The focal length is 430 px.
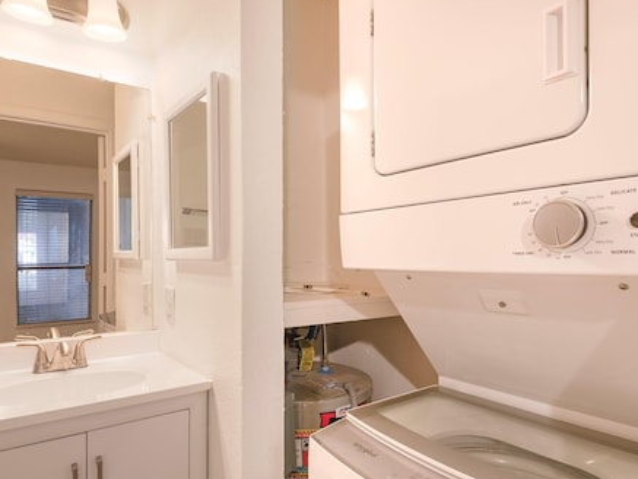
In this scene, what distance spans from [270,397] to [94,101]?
1641 mm

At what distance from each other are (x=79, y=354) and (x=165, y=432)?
620 millimetres

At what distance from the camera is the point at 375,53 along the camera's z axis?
1231 mm

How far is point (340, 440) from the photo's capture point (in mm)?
1131

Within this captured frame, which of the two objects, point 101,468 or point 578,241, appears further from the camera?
point 101,468

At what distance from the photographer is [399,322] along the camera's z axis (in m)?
2.20

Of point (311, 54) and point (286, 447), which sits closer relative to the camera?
point (286, 447)

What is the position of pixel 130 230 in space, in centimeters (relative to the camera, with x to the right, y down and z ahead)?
(-96, -5, 217)

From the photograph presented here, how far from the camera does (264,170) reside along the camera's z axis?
1.56m

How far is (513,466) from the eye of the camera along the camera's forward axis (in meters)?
1.14

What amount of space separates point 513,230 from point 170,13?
1.92 meters

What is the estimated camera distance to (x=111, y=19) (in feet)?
6.40

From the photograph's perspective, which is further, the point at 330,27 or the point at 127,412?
the point at 330,27

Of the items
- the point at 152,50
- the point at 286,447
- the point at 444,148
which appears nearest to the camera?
the point at 444,148

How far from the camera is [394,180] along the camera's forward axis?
115 cm

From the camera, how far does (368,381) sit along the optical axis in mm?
2033

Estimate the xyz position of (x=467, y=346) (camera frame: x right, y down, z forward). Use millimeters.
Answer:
(441, 321, 1290)

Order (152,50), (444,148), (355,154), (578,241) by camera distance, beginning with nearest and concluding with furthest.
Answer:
(578,241) → (444,148) → (355,154) → (152,50)

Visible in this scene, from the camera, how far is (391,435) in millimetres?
1108

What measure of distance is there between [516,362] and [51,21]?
2.21 metres

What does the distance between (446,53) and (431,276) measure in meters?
0.55

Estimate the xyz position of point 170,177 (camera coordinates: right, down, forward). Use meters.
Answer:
(-0.68, -0.28, 1.97)

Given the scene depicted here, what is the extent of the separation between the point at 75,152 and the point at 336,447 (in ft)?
5.99
